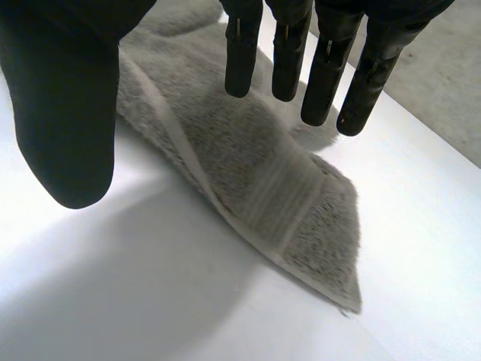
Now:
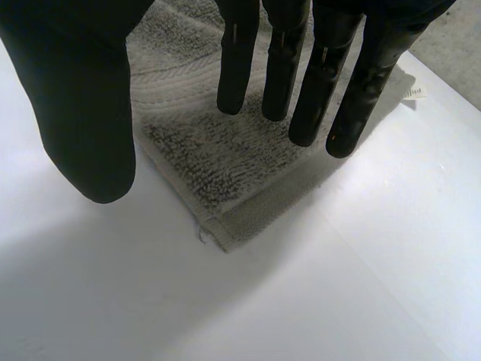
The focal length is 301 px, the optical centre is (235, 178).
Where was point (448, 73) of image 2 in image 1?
[414, 106]
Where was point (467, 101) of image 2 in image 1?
[433, 132]
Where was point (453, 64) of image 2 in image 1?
[418, 99]
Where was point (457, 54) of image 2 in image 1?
[420, 90]
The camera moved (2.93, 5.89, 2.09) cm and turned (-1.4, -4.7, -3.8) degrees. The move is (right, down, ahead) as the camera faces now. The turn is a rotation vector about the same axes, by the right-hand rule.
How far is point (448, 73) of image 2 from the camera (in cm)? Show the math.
Match in image 1: (414, 106)
Lens distortion: small
Without the rotation = (414, 106) rotated by (1.4, 4.7, 3.8) degrees = (455, 108)
Parallax in y = 108 - 73 = 35 px
Pixels from centre = 108 - 178 = -70 px
Depth = (focal length * move down - pixels from centre * move ahead) / parallax = (301 * 5.89 - (-70) * 2.09) / 35 = (1772.89 - (-146.3)) / 35 = 1919.19 / 35 = 54.8 cm
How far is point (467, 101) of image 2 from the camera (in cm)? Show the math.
Match in image 1: (433, 132)
Lens distortion: small
Without the rotation = (433, 132) rotated by (1.4, 4.7, 3.8) degrees = (474, 136)
Parallax in y = 136 - 101 = 35 px
Pixels from centre = 136 - 178 = -42 px
Depth = (focal length * move down - pixels from centre * move ahead) / parallax = (301 * 5.89 - (-42) * 2.09) / 35 = (1772.89 - (-87.78)) / 35 = 1860.67 / 35 = 53.2 cm
